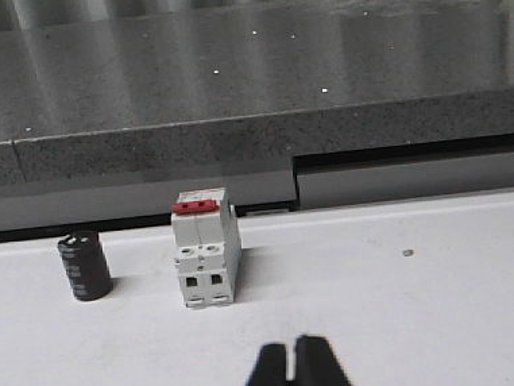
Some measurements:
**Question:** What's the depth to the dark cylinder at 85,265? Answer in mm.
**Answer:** 490

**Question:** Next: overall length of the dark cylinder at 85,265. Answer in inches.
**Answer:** 2.1

